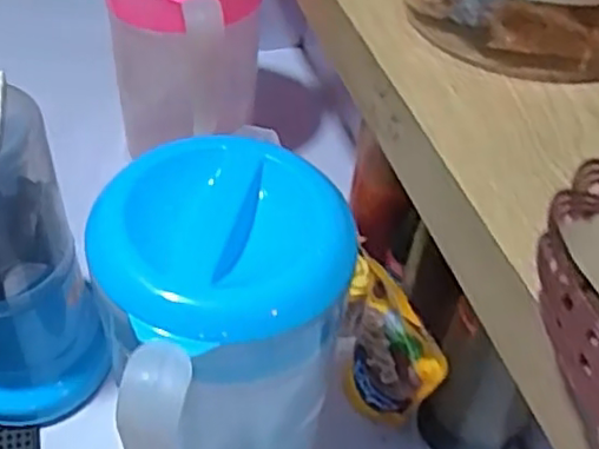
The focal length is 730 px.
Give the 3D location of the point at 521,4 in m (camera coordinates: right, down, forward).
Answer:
(0.122, -0.126, 0.433)

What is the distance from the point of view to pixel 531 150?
1.354 feet

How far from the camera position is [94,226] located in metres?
0.415

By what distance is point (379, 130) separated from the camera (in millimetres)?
481

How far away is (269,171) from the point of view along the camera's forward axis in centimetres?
43.9

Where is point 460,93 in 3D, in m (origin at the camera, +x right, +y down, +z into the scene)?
(0.090, -0.077, 0.443)

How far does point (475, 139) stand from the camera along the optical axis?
1.373ft

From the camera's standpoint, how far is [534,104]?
0.445m

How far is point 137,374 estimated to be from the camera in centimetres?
37.0

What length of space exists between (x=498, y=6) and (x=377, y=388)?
1.010ft

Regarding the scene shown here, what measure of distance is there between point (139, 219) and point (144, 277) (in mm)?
40

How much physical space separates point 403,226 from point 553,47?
23.6 cm

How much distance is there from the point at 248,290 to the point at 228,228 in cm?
4.4

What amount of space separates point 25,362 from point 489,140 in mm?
374

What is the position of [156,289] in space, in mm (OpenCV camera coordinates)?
(-77, 34, 388)

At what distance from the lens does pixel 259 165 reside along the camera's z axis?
0.441 meters

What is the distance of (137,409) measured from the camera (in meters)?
0.378
